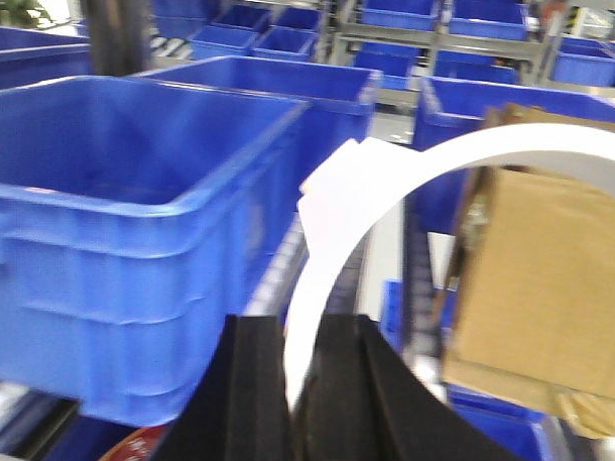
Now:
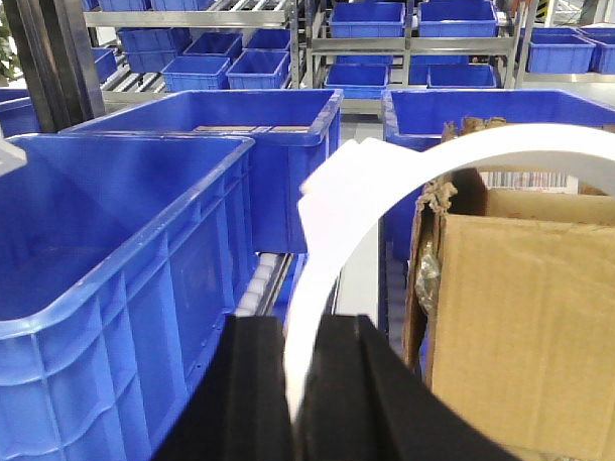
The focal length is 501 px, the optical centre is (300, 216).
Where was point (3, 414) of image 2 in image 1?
[128, 284]
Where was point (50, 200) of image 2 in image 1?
[111, 139]
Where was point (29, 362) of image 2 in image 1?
[160, 241]
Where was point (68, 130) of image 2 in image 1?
[133, 76]
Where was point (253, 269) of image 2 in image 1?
[291, 225]
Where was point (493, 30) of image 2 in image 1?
[522, 35]
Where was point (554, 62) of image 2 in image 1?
[577, 72]
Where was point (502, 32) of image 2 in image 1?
[531, 38]
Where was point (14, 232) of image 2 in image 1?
[77, 164]
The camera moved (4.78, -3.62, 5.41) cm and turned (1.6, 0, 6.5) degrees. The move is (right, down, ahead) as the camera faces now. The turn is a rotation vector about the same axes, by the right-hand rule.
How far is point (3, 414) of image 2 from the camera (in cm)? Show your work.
Match in image 1: (128, 284)
Lens distortion: small
Corrected for the turn = (128, 284) rotated by (-1.6, 0, -6.5) degrees = (137, 317)
Parallax in x = 137 - 3 = 134 px
Pixels from centre = 137 - 300 = -163 px
Depth = (focal length * move right - pixels from centre * move ahead) / parallax = (501 * 4.78 - (-163) * 5.41) / 134 = (2394.78 - (-881.83)) / 134 = 3276.61 / 134 = 24.5 cm
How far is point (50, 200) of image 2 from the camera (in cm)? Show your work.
Match in image 1: (111, 139)
Lens distortion: small
Corrected for the turn = (111, 139) rotated by (-1.6, 0, -6.5) degrees = (105, 175)
Parallax in x = 105 - 50 = 55 px
Pixels from centre = 105 - 300 = -195 px
Depth = (focal length * move right - pixels from centre * move ahead) / parallax = (501 * 4.78 - (-195) * 5.41) / 55 = (2394.78 - (-1054.95)) / 55 = 3449.73 / 55 = 62.7 cm
